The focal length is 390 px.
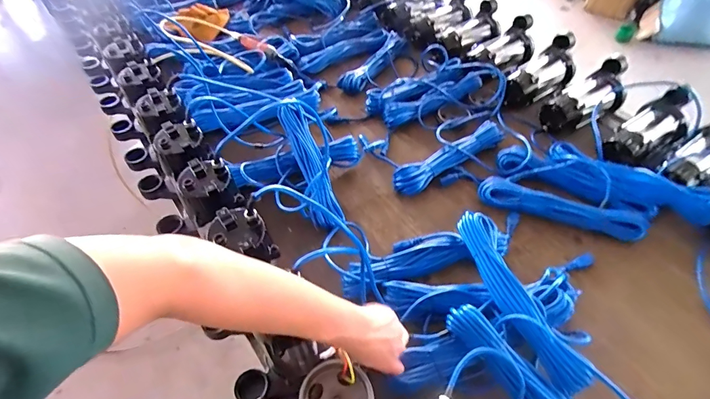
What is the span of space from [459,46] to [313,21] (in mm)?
618

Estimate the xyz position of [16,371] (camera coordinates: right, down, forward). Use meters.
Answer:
(-0.194, 0.099, 0.226)

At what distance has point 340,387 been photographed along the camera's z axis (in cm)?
51.3

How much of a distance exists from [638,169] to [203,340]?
1.513 meters

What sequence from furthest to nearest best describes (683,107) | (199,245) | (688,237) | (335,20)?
(335,20) → (683,107) → (688,237) → (199,245)

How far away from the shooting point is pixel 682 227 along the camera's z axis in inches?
34.83

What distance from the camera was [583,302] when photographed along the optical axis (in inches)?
30.36

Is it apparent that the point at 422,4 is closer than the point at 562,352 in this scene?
No

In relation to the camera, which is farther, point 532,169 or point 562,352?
point 532,169

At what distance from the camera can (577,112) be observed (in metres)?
1.062

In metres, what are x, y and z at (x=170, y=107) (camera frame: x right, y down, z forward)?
(-0.377, -0.188, 0.804)

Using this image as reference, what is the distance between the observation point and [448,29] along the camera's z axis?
1.360 meters

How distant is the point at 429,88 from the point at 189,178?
77.9 centimetres

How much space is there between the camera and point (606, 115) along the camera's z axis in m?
1.169

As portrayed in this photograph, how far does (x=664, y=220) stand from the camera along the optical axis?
90.0cm

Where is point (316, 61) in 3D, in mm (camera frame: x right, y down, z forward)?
(-128, -462, 1320)

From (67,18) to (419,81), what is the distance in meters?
1.875

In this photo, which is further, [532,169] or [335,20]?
[335,20]

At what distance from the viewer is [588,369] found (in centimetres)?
59.0

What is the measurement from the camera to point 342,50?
4.405 ft

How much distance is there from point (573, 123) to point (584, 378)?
28.94 inches

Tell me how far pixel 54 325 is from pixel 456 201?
0.851 meters

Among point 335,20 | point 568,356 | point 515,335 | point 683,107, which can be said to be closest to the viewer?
point 568,356
